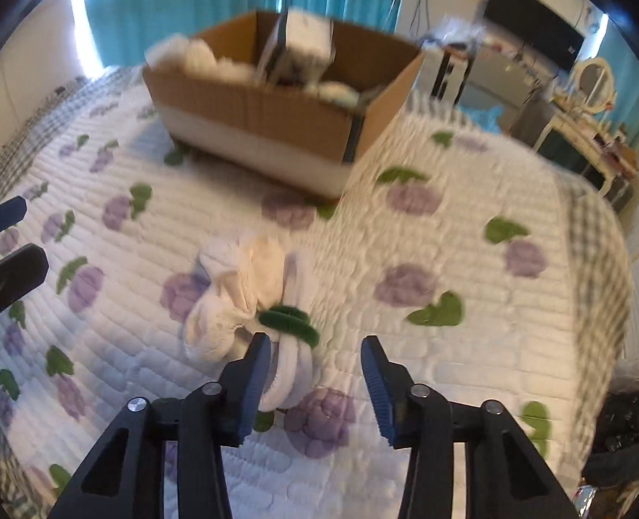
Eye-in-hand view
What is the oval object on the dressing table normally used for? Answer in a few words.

Seeing your reflection

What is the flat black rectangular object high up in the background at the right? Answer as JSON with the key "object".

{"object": "television"}

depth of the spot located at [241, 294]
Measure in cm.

approximately 13.3 centimeters

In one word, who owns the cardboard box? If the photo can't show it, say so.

Unknown

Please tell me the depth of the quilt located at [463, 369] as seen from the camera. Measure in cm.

approximately 12.9 centimeters

